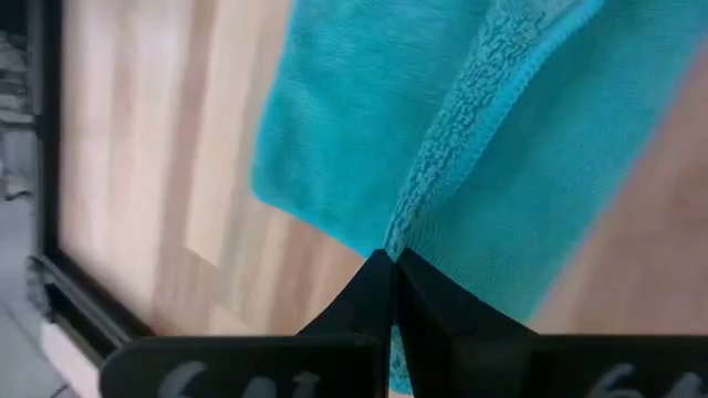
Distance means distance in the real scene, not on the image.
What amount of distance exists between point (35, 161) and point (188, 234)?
22.7 cm

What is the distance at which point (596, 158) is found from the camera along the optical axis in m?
0.146

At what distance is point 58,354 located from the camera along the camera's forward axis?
0.400 metres

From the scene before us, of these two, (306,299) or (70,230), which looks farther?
(70,230)

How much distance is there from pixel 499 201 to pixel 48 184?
455 mm

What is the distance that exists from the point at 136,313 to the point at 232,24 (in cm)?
27.3

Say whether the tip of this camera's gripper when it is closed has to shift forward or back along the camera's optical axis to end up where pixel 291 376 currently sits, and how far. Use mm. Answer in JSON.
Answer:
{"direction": "back", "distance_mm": 74}

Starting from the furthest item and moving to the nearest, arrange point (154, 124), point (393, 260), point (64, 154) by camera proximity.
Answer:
point (64, 154), point (154, 124), point (393, 260)

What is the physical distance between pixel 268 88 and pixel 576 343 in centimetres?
22.6

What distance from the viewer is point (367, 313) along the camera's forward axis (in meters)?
0.065

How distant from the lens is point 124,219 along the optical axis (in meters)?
0.326

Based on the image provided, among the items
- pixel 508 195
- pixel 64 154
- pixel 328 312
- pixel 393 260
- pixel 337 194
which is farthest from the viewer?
pixel 64 154

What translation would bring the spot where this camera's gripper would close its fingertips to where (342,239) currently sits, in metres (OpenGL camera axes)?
(-0.019, -0.002, -0.101)

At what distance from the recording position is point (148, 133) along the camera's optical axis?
0.295m

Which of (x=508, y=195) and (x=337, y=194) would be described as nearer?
(x=508, y=195)

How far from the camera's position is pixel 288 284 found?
239 mm

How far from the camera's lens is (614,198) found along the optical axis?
14.7 cm

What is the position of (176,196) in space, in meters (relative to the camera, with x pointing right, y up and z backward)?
(-0.145, 0.005, -0.286)

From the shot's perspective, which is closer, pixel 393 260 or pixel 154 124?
pixel 393 260

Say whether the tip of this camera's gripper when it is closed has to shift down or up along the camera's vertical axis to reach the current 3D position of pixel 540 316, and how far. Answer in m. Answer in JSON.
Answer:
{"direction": "down", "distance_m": 0.034}

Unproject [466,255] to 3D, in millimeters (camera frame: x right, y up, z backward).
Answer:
(51, -25, -166)

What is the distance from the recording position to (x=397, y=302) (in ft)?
0.296

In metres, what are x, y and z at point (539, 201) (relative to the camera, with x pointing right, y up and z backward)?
(0.079, 0.000, -0.155)

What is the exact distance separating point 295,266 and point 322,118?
0.097 m

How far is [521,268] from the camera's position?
0.163 m

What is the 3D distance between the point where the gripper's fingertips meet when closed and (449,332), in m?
0.051

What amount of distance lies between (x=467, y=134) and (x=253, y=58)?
165 millimetres
